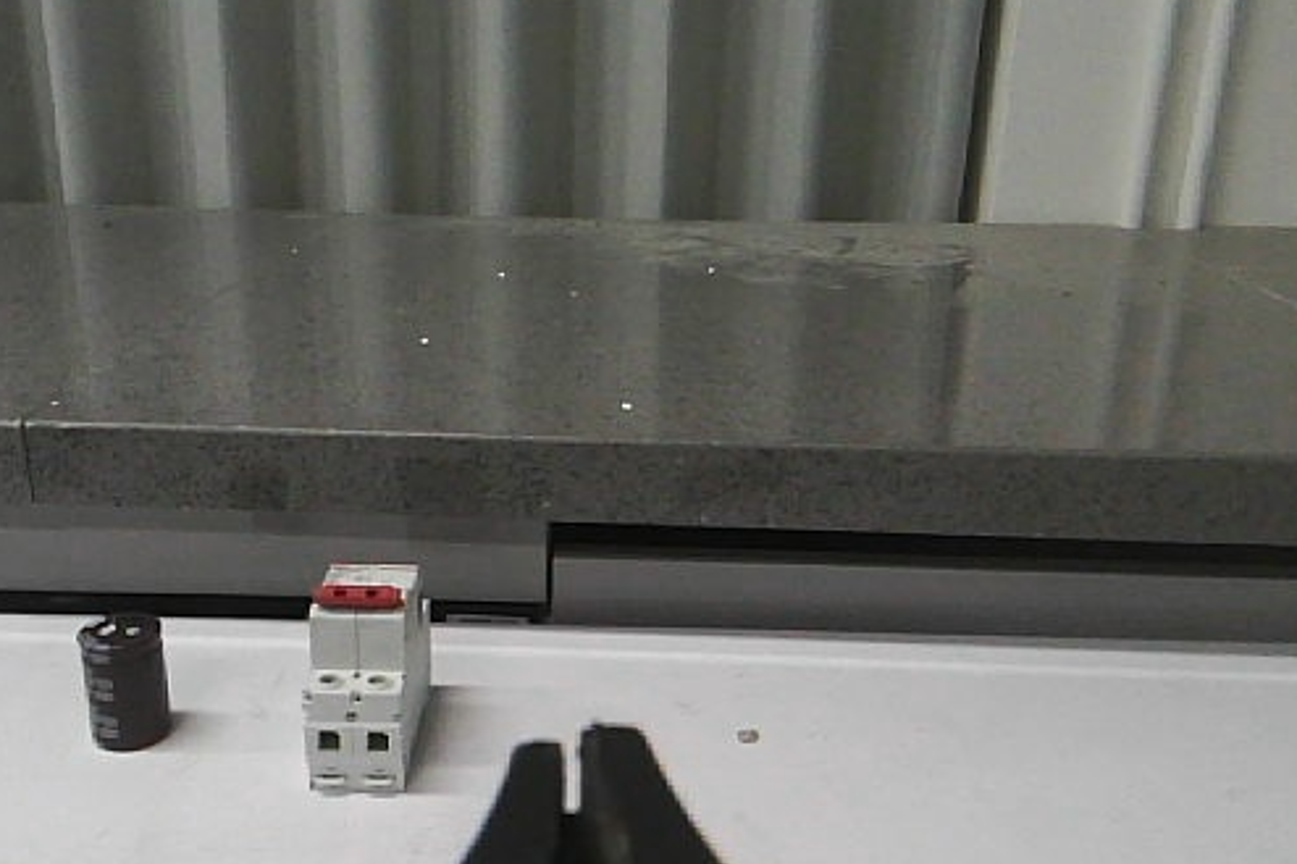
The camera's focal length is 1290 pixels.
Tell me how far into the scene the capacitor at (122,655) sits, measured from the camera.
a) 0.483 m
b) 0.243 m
a
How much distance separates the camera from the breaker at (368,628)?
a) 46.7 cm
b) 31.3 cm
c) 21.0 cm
a
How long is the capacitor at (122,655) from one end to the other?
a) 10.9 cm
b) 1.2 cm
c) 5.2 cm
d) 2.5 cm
c
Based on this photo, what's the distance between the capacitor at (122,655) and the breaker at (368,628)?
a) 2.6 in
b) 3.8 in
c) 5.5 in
b
